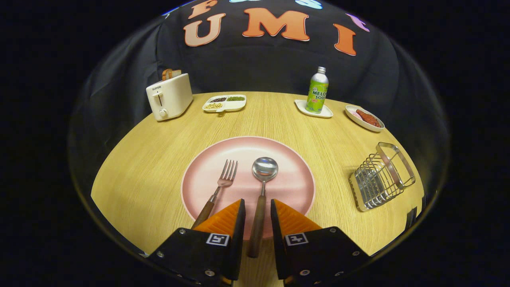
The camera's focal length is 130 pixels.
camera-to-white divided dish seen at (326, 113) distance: 41.3 cm
